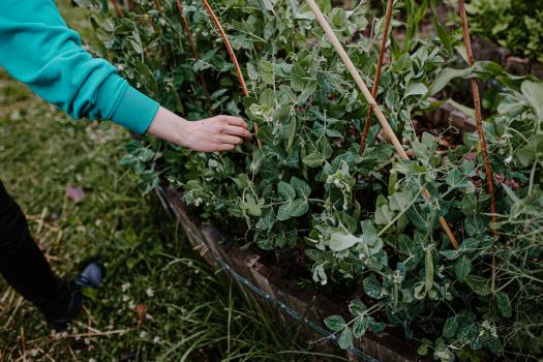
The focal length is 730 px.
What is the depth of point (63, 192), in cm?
211.4
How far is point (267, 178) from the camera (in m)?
1.312
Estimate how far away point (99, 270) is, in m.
1.830
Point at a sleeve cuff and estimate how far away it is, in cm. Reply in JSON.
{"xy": [134, 111], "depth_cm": 119.7}
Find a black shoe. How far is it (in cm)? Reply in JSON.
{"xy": [77, 294], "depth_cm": 175.7}
